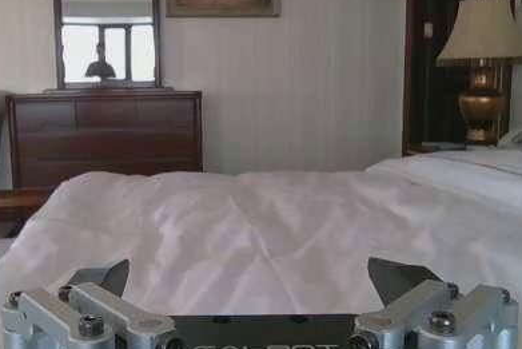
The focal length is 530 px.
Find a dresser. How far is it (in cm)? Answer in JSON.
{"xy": [136, 131], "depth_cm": 323.0}
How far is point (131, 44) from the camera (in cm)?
362.2
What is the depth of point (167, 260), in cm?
91.0
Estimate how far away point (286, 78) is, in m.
3.831
